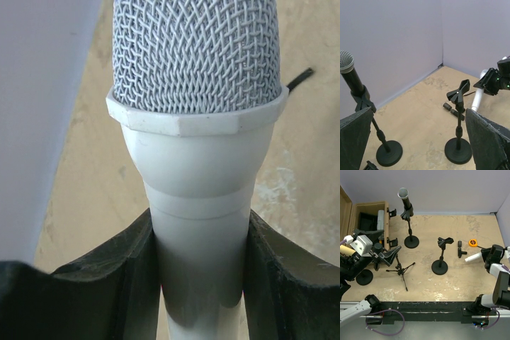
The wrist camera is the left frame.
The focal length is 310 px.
Is it more than 4 cm from the camera to the white microphone at 196,149? Format: JSON
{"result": true}

How far is the white microphone at 196,149 to the spot at 210,182 (centimetres)? Round it. Format: JSON
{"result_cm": 1}

What is the distance between the camera and the spot at 193,107 (centimetres)? Round it. Format: JSON
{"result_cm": 8}

Is it the spot at 20,119 or the spot at 181,88 that's closer to the camera? Format: JSON
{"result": "spot at 181,88"}

Which is farther away in this picture, the spot at 20,160 or the spot at 233,228? Format: JSON
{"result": "spot at 20,160"}

